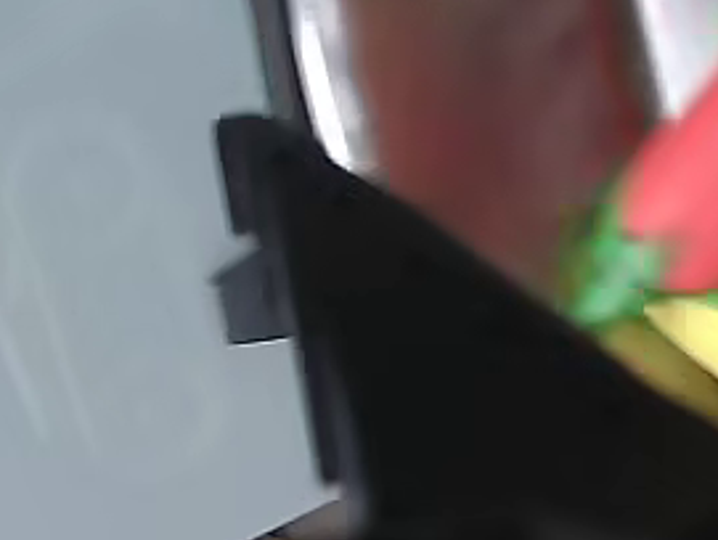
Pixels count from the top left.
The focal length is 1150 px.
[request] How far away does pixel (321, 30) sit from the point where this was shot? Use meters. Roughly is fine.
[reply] I'd estimate 0.28m.
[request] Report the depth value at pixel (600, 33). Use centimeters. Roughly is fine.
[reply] Around 31cm.
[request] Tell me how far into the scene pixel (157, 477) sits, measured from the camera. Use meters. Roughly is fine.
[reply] Estimated at 0.56m.
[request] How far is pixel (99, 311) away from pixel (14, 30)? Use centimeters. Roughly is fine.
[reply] About 14cm.
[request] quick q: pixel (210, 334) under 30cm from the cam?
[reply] No.
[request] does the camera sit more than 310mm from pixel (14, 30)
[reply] Yes.
